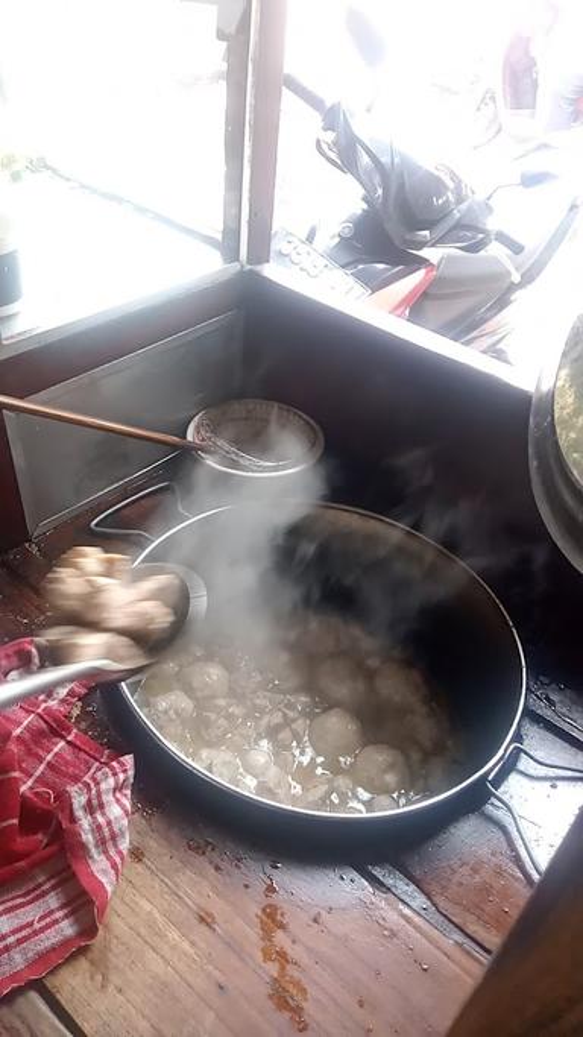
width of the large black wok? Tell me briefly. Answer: Looks like 0.44 m.
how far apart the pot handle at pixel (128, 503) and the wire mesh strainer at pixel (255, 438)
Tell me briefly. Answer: 0.18 m or so.
